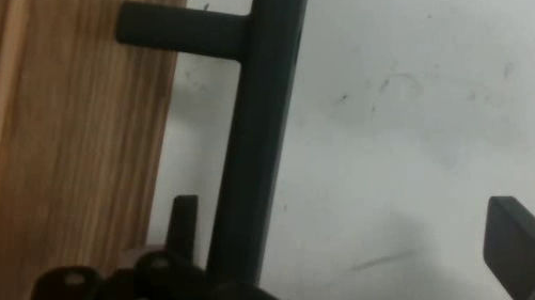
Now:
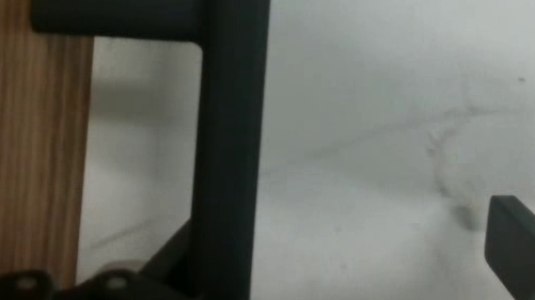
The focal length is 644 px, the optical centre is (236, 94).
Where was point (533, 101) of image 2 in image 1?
out of view
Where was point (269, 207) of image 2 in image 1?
hidden
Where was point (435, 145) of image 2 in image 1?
out of view
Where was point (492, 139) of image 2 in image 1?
out of view
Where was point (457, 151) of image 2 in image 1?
out of view
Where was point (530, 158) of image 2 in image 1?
out of view
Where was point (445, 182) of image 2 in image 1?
out of view
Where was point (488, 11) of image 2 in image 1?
out of view
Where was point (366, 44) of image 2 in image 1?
out of view
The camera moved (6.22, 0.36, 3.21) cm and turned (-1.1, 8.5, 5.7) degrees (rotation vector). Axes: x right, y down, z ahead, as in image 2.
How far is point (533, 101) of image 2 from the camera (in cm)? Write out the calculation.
Match in image 1: out of view, so can't triangulate
Estimated depth ≈ 21.2 cm
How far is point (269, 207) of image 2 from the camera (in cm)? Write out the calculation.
Match in image 1: hidden, so can't triangulate
Estimated depth ≈ 21.7 cm
